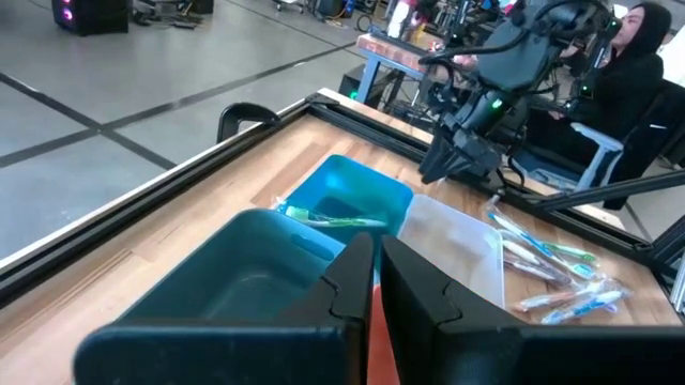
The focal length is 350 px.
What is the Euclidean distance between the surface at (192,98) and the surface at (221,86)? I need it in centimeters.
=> 38.0 cm
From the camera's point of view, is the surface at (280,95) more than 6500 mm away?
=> no
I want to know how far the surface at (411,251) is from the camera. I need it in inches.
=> 3.6 in
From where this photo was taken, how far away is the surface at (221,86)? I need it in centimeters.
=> 284.9 cm
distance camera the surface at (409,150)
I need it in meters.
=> 0.717 m
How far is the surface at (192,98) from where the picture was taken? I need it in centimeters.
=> 253.7 cm
